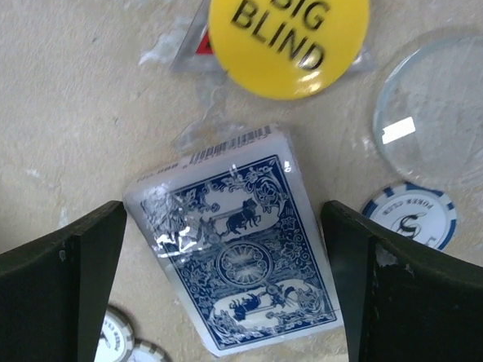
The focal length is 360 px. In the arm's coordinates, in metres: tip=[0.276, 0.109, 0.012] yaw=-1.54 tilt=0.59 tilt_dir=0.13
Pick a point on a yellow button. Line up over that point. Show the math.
Yellow button: pixel (288, 17)
Going straight down, the gripper lands at: (223, 208)
Offset right in the image ≈ 0.022 m
Offset up in the image ≈ 0.072 m
Image right, in the arm's axes = (cos(yaw), sin(yaw)) = (cos(-1.54), sin(-1.54)) = (0.031, -1.000)
Image up, in the arm's axes = (-sin(yaw), cos(yaw)) = (1.000, 0.031)
Move = offset right * image right + offset up * image up = 0.022 * (0.031, -1.000) + 0.072 * (1.000, 0.031) = (0.073, -0.020) m
Goal = tip + move = (0.276, 0.109) + (0.073, -0.020) = (0.349, 0.089) m
Distance to move = sqrt(0.073^2 + (-0.020)^2) = 0.076 m
Lined up to begin with (within 0.02 m)? 0.076 >= 0.02, so no
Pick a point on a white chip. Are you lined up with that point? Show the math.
White chip: pixel (115, 343)
Going straight down, the gripper lands at: (223, 208)
Offset right in the image ≈ -0.055 m
Offset up in the image ≈ -0.077 m
Image right, in the arm's axes = (cos(yaw), sin(yaw)) = (cos(-1.54), sin(-1.54)) = (0.031, -1.000)
Image up, in the arm's axes = (-sin(yaw), cos(yaw)) = (1.000, 0.031)
Move = offset right * image right + offset up * image up = -0.055 * (0.031, -1.000) + (-0.077) * (1.000, 0.031) = (-0.079, 0.053) m
Goal = tip + move = (0.276, 0.109) + (-0.079, 0.053) = (0.197, 0.162) m
Distance to move = sqrt((-0.079)^2 + 0.053^2) = 0.095 m
Lined up (within 0.02 m)? 0.095 >= 0.02, so no
